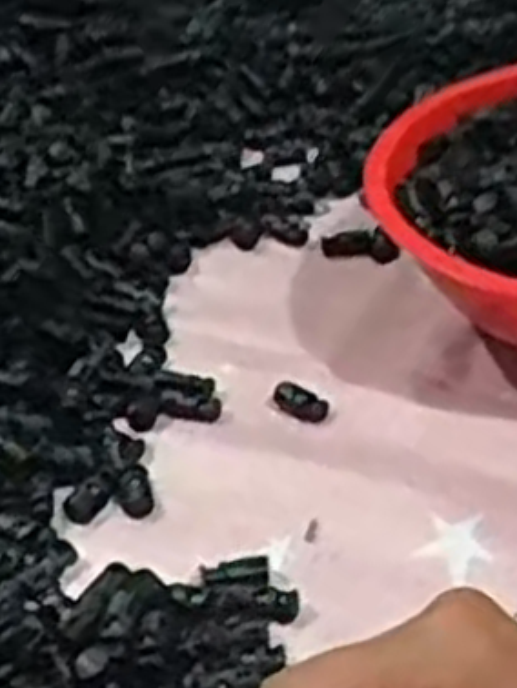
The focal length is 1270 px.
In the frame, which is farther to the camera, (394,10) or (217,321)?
(394,10)

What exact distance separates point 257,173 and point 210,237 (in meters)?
0.067

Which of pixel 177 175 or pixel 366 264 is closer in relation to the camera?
pixel 366 264

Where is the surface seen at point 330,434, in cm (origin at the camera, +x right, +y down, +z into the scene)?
(3.1, 3.9, 55.9)

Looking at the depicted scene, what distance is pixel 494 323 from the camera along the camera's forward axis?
555 mm

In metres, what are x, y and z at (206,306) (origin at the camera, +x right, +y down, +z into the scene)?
(-0.026, -0.018, 0.661)

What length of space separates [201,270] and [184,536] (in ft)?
0.664

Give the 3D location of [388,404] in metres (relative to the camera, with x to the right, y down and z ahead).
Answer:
(0.057, 0.027, 0.563)

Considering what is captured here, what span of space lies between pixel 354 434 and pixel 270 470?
4.2cm

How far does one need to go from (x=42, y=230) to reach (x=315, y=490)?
8.32 inches

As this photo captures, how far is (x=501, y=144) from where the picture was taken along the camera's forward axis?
0.627 m

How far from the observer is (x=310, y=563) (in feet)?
1.634

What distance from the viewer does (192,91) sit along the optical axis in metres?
0.806

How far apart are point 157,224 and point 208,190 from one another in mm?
50

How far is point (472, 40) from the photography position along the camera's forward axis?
741 millimetres

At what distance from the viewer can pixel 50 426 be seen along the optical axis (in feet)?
1.853

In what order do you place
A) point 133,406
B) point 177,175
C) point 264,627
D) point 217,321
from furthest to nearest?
point 177,175 > point 217,321 > point 133,406 > point 264,627

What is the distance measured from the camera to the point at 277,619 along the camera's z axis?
472mm

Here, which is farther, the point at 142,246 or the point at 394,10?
the point at 394,10

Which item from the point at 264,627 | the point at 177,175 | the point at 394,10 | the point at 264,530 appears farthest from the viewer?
the point at 394,10

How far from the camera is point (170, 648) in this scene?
449mm

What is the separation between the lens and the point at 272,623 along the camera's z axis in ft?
1.540

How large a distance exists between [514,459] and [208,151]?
0.325 meters
